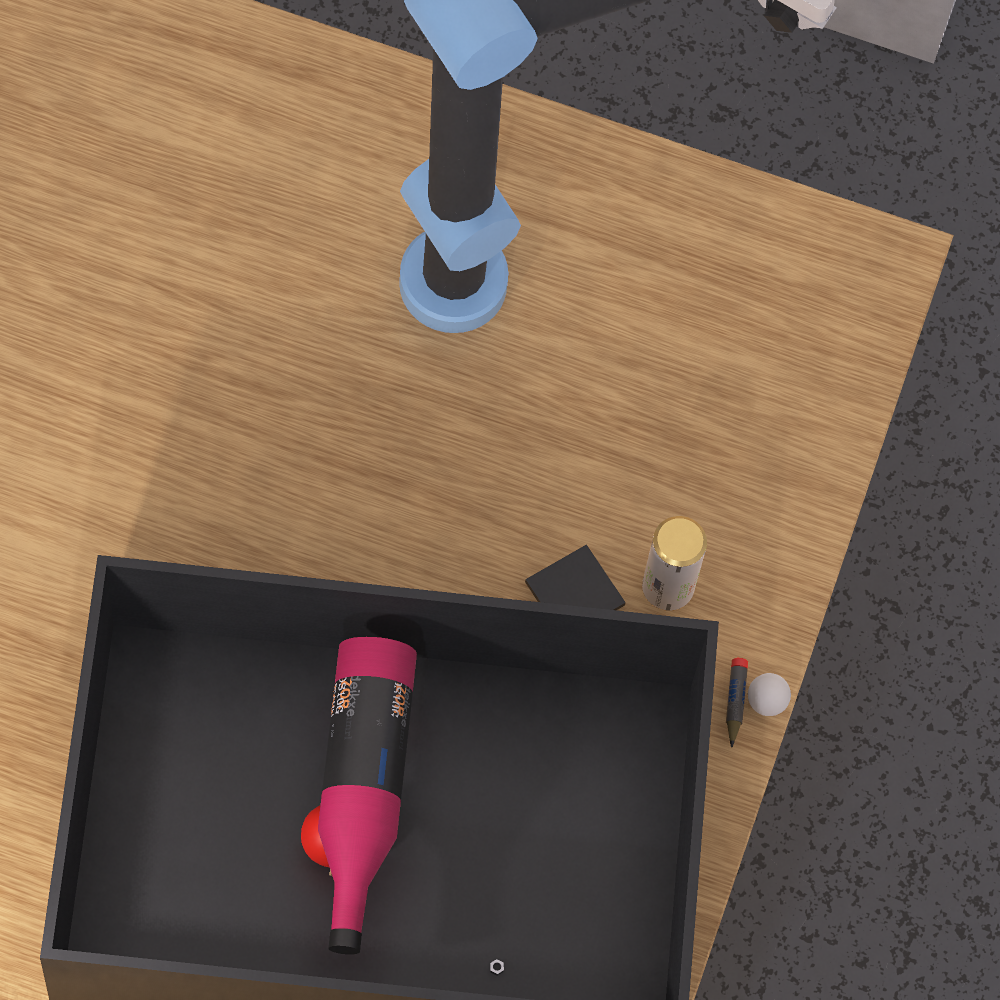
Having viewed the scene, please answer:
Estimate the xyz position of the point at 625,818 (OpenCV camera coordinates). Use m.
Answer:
(0.124, 0.314, 3.851)

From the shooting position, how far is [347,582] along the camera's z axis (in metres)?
3.750

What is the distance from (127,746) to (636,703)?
50.7 cm

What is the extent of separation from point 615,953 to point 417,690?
1.084ft

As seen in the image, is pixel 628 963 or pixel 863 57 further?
pixel 863 57

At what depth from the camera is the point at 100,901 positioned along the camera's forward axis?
379.3 cm

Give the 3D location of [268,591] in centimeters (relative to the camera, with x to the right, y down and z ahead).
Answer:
(-22.3, 8.8, 376.8)

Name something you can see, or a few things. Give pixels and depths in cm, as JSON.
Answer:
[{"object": "marker", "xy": [736, 697], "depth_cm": 388.9}, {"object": "bottle", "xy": [364, 773], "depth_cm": 370.9}]

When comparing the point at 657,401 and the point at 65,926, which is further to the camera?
the point at 657,401

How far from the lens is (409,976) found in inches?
148.85

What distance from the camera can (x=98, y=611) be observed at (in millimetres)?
3726

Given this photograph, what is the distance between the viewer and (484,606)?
3.749 metres

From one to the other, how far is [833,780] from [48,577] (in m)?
1.099

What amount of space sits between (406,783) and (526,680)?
162 millimetres

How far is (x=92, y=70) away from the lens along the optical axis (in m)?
4.130

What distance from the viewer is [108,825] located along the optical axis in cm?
382.1

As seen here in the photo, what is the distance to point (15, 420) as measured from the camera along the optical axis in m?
3.978
